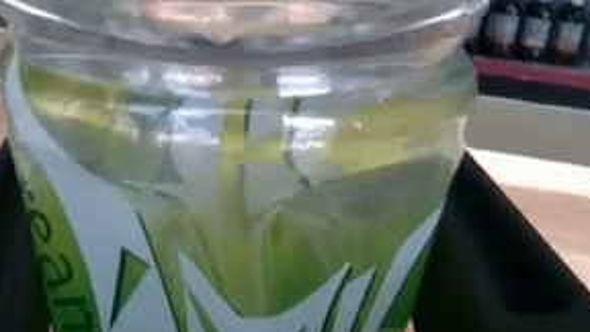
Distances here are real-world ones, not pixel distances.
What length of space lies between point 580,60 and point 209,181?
1.883 metres

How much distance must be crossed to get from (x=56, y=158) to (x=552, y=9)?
1.867 metres

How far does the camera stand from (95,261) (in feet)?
0.267

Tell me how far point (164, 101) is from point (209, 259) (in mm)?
20

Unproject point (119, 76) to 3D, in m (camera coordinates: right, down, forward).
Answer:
(-0.020, -0.010, 0.073)

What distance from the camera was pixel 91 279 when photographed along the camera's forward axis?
83 mm

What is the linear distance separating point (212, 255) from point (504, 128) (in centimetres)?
40.6

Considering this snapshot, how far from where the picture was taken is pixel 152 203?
0.250 ft

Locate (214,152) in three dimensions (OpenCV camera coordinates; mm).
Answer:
(-9, -1, 74)

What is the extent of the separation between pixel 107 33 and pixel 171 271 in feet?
0.096

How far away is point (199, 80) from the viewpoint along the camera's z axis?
7.3cm

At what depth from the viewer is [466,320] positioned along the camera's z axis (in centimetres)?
9.1

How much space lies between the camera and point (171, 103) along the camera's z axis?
0.237 ft

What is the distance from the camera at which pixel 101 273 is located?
0.082m

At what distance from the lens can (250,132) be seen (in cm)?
7.5

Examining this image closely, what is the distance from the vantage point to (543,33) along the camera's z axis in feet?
5.835

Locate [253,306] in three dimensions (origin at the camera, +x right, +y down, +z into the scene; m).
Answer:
(-0.005, 0.017, 0.084)
